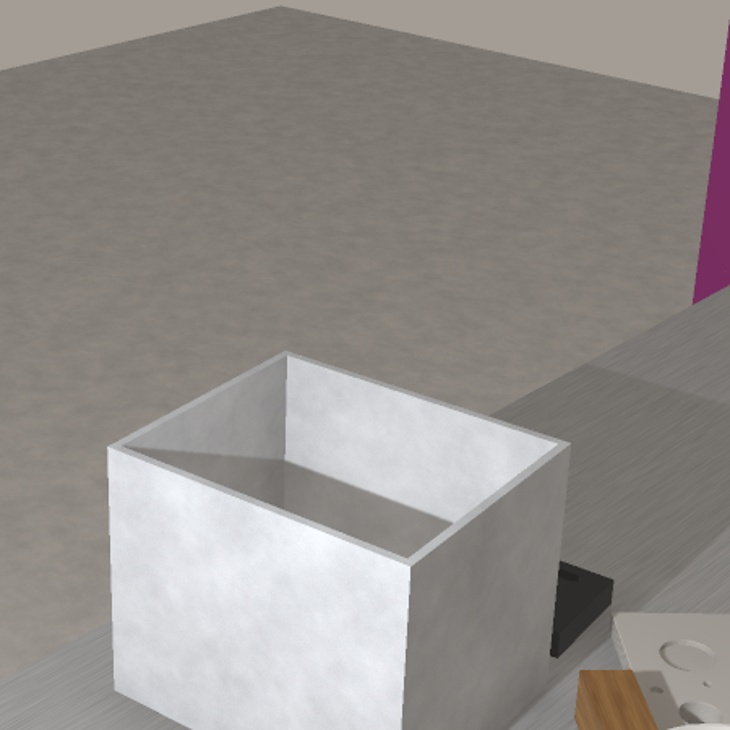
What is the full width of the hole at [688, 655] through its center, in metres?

about 0.040 meters

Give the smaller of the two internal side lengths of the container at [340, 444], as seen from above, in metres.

about 0.184 meters

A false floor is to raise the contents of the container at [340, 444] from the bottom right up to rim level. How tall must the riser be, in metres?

about 0.188 meters

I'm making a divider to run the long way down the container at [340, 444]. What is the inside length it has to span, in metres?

about 0.224 meters

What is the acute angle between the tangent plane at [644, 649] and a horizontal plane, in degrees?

about 0°

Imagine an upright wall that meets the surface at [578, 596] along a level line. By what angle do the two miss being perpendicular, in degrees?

about 0°

